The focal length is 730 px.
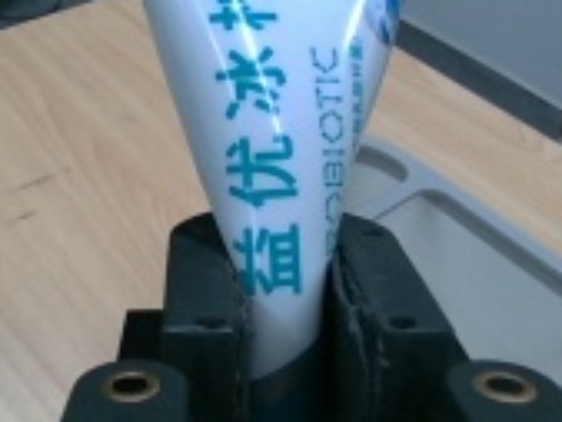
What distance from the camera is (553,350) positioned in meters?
0.23

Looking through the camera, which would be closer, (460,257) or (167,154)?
(460,257)

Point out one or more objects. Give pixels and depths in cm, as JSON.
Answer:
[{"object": "white toothpaste tube", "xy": [277, 41], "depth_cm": 8.7}]

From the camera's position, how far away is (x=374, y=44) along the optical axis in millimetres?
90

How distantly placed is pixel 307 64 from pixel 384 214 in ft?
0.51

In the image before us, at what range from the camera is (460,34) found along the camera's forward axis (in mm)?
1568

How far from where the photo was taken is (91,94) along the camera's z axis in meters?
0.44

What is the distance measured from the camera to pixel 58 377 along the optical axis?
0.980 ft

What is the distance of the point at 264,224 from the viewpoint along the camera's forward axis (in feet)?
0.29

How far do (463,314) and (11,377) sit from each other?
18.4cm

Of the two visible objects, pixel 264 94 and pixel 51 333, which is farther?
pixel 51 333

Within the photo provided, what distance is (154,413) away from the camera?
65mm

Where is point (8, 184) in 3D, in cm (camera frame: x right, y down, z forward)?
(-14.6, -1.4, 37.5)

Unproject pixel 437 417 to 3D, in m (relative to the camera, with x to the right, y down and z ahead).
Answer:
(0.015, 0.021, 0.074)

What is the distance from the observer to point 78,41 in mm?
482

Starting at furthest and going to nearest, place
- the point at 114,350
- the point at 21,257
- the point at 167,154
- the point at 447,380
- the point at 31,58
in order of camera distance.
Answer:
the point at 31,58 → the point at 167,154 → the point at 21,257 → the point at 114,350 → the point at 447,380

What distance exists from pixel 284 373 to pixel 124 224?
0.940 ft

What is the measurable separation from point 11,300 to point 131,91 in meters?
0.18
